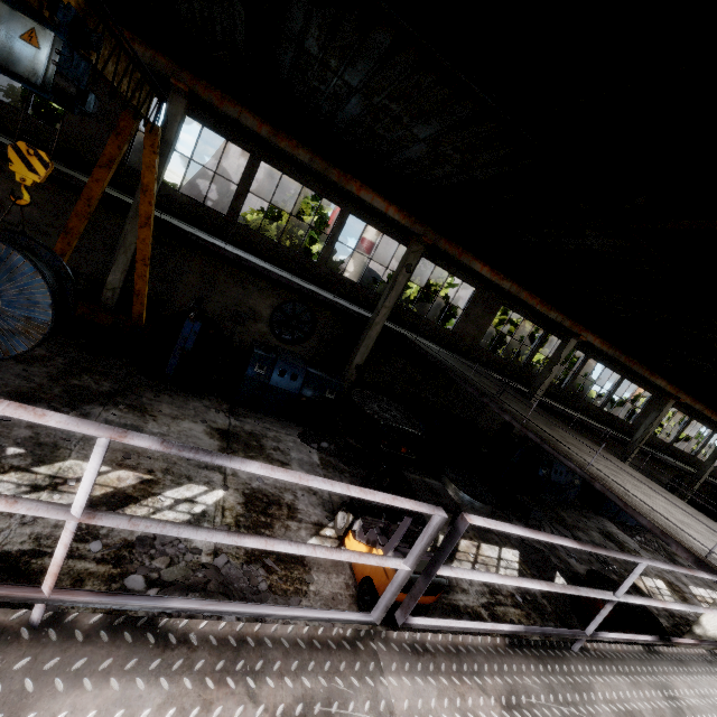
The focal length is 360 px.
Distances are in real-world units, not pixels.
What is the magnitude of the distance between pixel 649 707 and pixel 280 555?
6.16 metres

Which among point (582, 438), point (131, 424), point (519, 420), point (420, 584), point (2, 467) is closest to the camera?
point (420, 584)

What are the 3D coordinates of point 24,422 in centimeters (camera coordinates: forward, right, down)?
(686, -639, 123)

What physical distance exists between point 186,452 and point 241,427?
10.0 meters

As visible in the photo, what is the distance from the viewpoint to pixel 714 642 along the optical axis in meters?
2.65

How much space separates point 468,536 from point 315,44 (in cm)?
1380

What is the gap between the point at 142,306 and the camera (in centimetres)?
1151

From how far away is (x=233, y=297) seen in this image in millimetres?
15656

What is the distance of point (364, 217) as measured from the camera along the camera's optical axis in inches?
631

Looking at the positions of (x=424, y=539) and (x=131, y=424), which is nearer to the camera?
(x=424, y=539)

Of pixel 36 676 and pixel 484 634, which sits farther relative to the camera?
pixel 484 634

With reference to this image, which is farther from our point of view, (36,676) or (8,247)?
(8,247)

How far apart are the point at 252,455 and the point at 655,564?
8776 millimetres

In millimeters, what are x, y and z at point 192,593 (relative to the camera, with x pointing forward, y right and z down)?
(5227, -2425, 3422)

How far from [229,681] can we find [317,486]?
680 mm

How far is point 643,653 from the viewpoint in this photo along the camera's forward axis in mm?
2336

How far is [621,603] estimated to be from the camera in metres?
9.79

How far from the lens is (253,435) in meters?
10.3

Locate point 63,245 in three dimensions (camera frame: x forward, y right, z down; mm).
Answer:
(10234, -8427, -3214)

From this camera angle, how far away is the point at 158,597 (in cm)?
112

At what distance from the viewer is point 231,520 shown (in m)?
7.11

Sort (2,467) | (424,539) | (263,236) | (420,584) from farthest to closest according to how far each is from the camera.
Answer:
(263,236)
(2,467)
(420,584)
(424,539)

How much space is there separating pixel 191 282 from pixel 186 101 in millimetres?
6557
